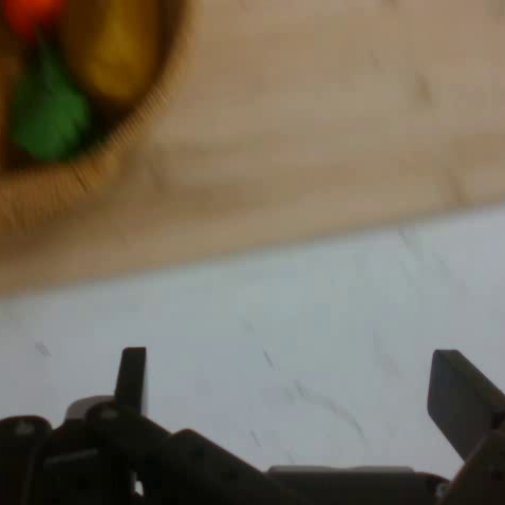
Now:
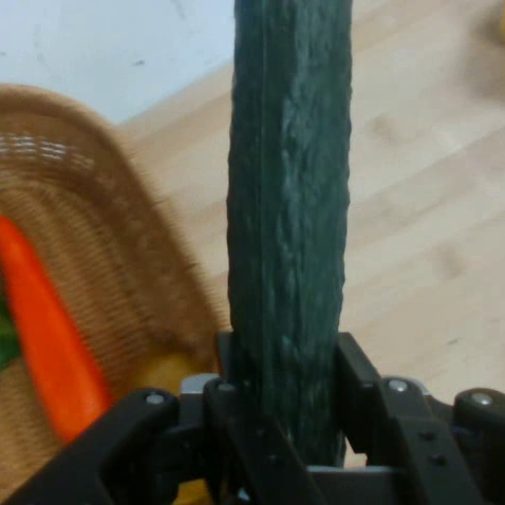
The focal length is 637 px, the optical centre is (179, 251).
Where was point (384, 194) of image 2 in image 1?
out of view
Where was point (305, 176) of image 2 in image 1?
out of view
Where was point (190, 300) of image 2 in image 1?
out of view
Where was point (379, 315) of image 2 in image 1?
[324, 38]
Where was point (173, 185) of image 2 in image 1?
out of view
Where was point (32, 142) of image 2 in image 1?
out of view
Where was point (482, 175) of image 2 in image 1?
out of view
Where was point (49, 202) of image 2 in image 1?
out of view
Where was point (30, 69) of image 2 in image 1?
out of view
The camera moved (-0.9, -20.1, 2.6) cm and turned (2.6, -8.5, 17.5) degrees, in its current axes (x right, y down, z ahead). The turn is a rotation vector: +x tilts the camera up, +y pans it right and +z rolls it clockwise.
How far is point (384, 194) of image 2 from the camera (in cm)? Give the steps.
Same point in image 1: out of view, so can't triangulate
Depth by eye ≈ 42.4 cm
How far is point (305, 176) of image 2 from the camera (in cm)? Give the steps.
Same point in image 1: out of view, so can't triangulate
Depth by eye ≈ 14.8 cm
